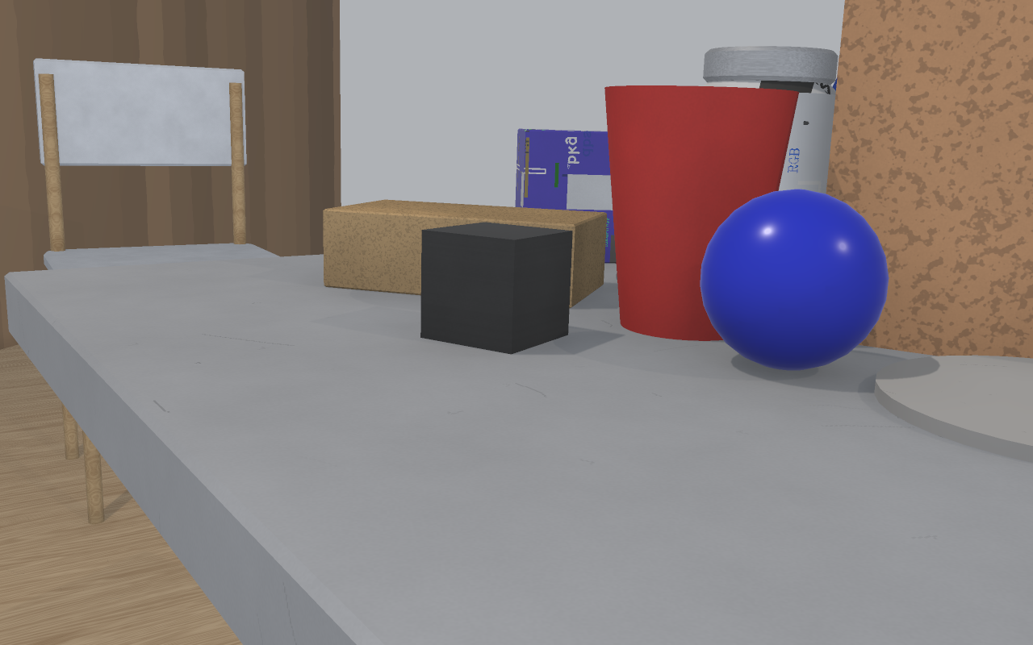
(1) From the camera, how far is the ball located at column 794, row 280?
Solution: 27 cm.
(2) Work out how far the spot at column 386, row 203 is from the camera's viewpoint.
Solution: 45 cm.
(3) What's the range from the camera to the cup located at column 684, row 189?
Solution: 32 cm.
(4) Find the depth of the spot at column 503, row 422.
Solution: 24 cm.
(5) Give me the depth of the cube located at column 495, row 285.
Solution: 31 cm.
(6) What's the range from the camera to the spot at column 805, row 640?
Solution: 14 cm.
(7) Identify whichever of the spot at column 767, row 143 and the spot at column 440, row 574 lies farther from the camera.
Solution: The spot at column 767, row 143.
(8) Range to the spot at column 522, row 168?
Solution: 52 cm.
